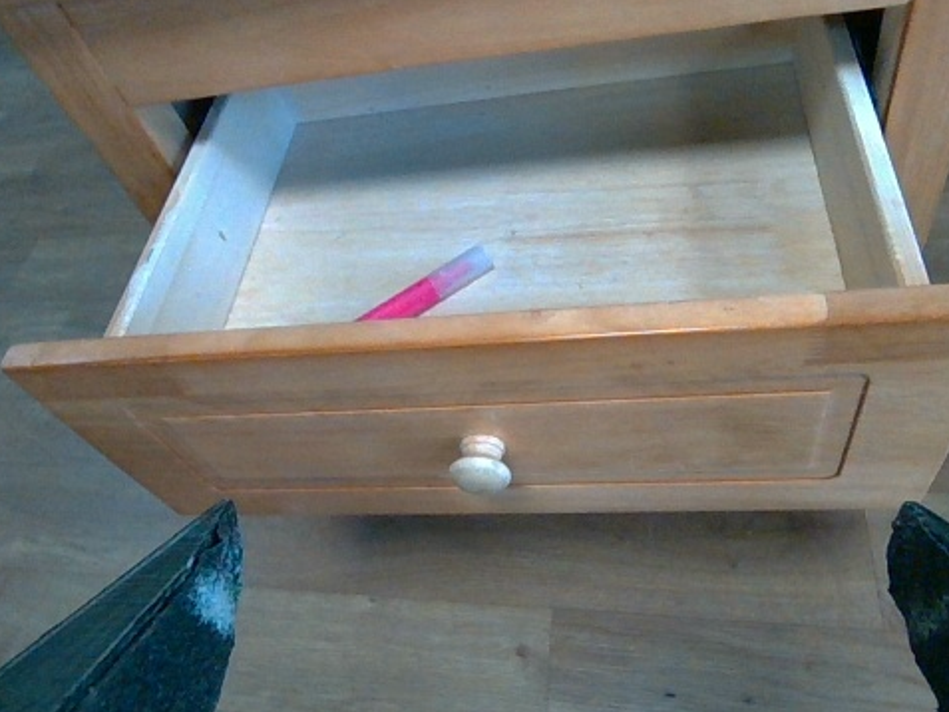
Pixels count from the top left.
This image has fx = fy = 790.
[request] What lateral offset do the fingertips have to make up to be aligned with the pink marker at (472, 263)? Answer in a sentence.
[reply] That's 0.016 metres to the left.
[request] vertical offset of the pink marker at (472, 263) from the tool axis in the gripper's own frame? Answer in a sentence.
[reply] It's 0.109 metres down.
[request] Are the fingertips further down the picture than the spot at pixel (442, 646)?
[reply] No.
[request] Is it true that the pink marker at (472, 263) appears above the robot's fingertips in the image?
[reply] Yes.
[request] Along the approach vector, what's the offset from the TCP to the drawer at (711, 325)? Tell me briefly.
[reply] Approximately 0.150 metres.
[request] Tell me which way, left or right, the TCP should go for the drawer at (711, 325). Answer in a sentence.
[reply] I'm going with right.
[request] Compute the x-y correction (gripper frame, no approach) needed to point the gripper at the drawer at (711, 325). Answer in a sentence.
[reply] Move 0.065 metres to the right and 0.054 metres down.
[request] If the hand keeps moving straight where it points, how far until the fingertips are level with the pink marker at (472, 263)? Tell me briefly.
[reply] About 0.320 metres along the axis.
